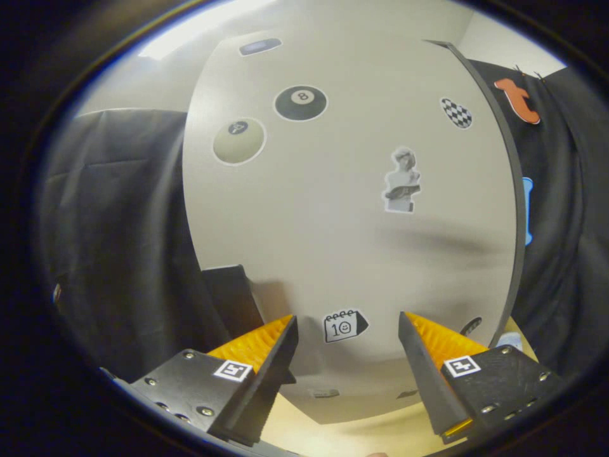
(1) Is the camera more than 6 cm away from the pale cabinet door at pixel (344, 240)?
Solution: Yes
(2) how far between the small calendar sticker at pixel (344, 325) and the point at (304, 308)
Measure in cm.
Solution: Somewhere around 3.2 cm.
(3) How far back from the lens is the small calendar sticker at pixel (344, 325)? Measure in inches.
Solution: I'd say 4.9 in.
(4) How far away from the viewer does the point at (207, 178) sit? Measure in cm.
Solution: I'd estimate 11.4 cm.
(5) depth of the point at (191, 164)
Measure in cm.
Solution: I'd say 11.3 cm.
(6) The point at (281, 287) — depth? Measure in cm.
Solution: I'd say 12.0 cm.
